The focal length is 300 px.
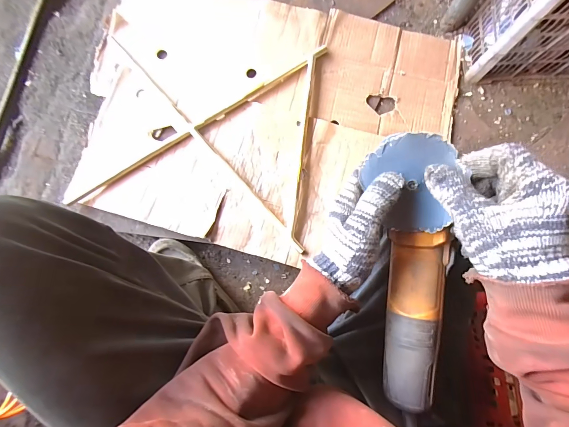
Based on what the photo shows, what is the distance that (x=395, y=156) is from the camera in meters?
0.30

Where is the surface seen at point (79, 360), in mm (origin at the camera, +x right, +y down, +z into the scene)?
(-173, 123, 251)

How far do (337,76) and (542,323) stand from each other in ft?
2.03

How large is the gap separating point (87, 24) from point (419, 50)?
80.2 cm

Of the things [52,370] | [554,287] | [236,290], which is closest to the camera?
[554,287]

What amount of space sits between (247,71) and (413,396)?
2.229ft

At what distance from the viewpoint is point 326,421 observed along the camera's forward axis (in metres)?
0.29

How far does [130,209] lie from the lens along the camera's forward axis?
634 mm

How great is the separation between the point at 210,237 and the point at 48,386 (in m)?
0.39

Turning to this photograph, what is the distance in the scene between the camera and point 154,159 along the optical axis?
2.141 ft

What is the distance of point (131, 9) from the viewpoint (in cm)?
69.8

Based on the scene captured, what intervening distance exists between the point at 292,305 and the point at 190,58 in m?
0.65

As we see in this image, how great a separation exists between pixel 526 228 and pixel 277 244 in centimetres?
44.7

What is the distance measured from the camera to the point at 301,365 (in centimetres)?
27.3

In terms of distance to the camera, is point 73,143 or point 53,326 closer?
point 53,326

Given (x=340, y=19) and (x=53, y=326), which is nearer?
(x=53, y=326)

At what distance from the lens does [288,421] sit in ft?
0.95

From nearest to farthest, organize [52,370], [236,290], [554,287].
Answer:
1. [554,287]
2. [52,370]
3. [236,290]

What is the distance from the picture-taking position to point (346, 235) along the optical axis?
28.8cm

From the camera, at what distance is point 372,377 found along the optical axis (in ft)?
1.21

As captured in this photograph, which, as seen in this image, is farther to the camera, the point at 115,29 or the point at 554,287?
the point at 115,29

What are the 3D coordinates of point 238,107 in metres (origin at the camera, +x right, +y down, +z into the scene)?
(-0.103, -0.240, 0.674)

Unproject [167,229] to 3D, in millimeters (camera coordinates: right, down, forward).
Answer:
(-243, 33, 618)
